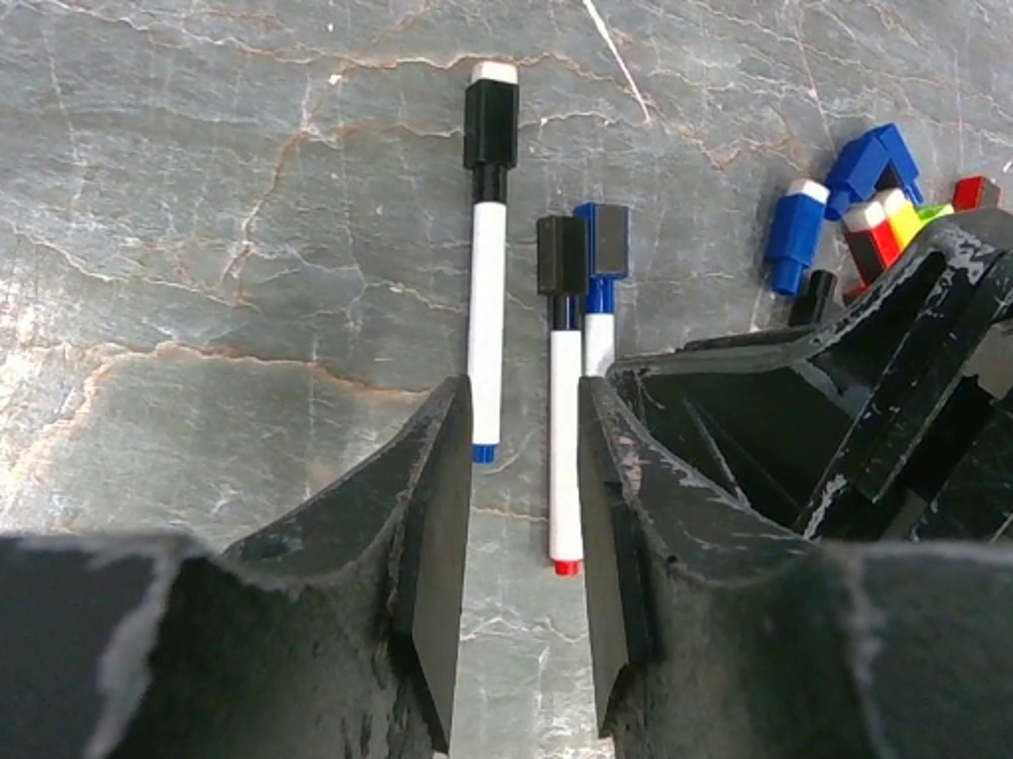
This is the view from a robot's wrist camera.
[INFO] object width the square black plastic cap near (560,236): 1.4 centimetres
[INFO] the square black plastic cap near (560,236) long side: 2.2 centimetres
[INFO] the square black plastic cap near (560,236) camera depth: 22.4 centimetres
